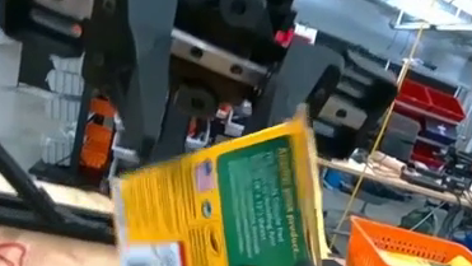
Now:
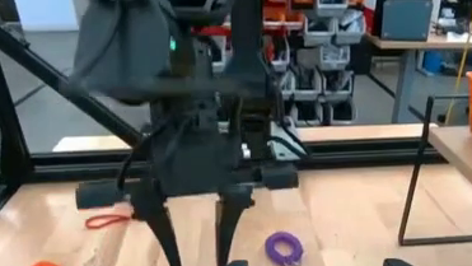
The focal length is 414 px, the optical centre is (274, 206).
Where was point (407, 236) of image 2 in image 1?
out of view
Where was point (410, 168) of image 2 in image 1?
out of view
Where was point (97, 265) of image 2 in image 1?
out of view
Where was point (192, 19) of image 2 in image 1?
moved
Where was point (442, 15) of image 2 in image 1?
hidden
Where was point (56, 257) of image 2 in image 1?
out of view
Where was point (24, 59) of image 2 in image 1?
out of view
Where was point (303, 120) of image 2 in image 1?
hidden
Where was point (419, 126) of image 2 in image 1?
hidden
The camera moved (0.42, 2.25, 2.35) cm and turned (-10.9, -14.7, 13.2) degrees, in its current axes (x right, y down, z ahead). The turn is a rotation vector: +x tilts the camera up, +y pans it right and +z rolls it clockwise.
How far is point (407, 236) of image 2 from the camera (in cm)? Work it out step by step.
Match in image 1: out of view, so can't triangulate
Depth ~ 50.8 cm
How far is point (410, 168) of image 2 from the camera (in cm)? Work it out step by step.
Match in image 1: out of view, so can't triangulate
Depth ~ 66.8 cm
